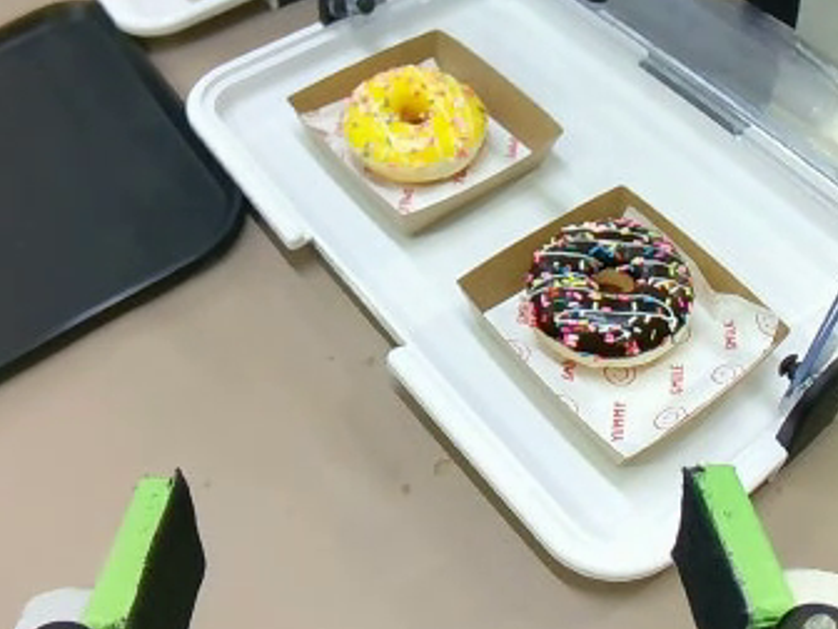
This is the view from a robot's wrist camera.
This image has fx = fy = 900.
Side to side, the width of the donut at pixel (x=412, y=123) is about 9.2 centimetres.
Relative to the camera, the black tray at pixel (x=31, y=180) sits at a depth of 58.5 centimetres.
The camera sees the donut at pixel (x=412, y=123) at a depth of 60.5 centimetres.
